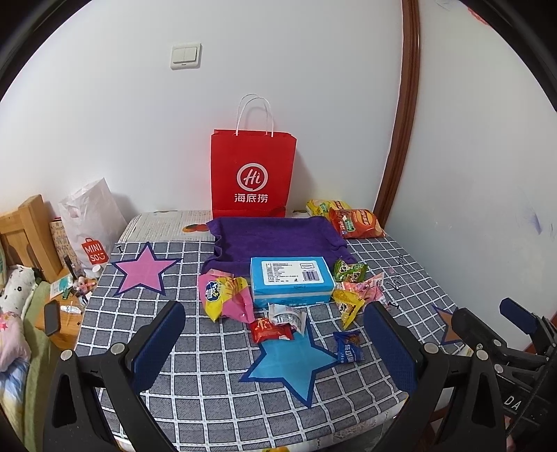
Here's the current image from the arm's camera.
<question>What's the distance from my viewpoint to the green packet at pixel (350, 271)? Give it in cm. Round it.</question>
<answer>44 centimetres</answer>
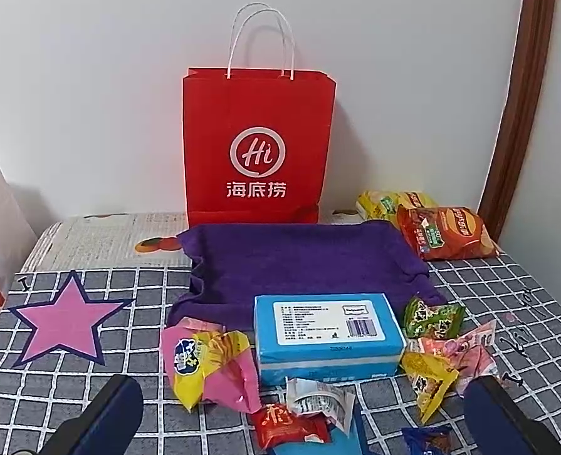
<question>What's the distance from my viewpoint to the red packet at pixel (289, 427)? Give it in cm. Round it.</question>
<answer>32 centimetres</answer>
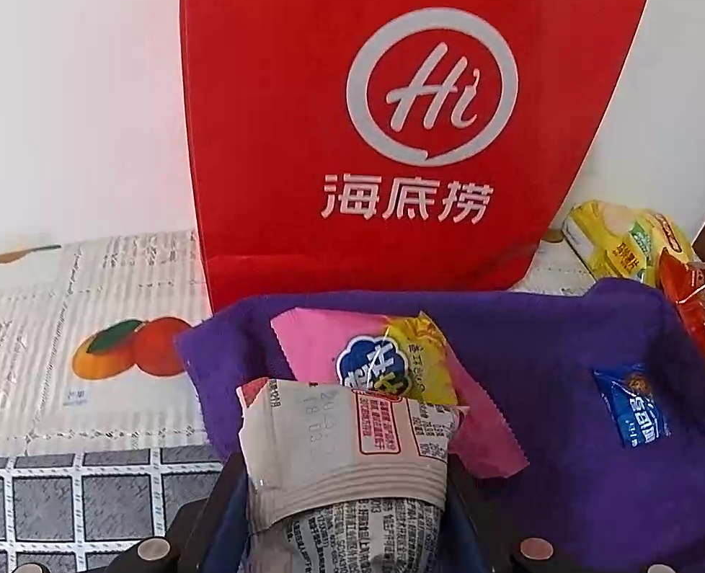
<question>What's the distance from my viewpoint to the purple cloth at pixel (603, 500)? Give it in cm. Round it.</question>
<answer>21 centimetres</answer>
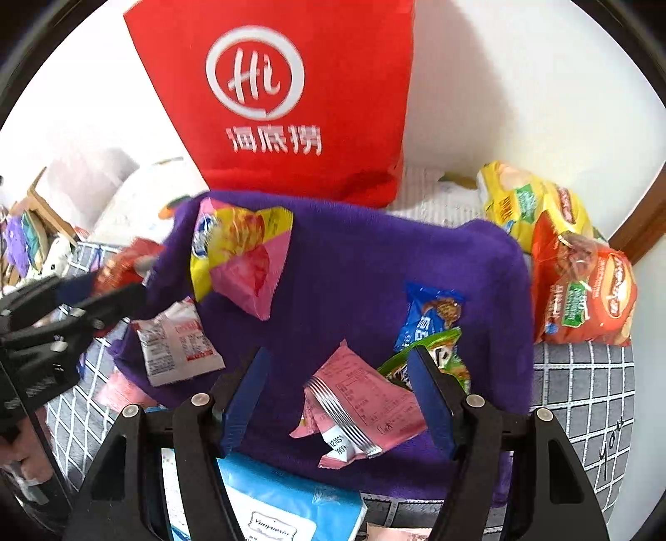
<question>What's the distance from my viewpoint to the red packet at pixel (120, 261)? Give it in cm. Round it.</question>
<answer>11 centimetres</answer>
